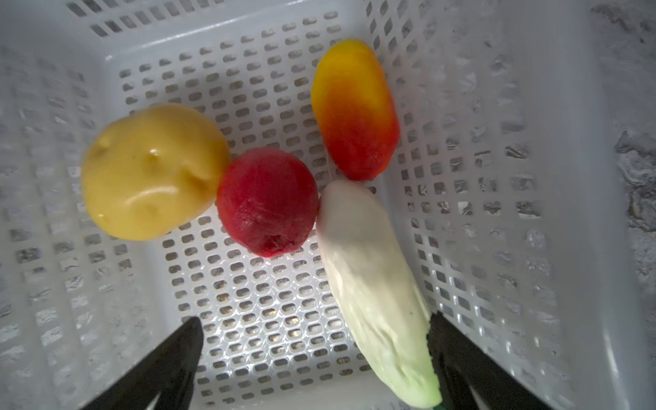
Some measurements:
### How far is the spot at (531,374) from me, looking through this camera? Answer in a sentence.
That's 10.0 cm.

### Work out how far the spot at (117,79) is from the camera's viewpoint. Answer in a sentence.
Its depth is about 17.0 cm.

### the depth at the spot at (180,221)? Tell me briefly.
Roughly 13.6 cm.

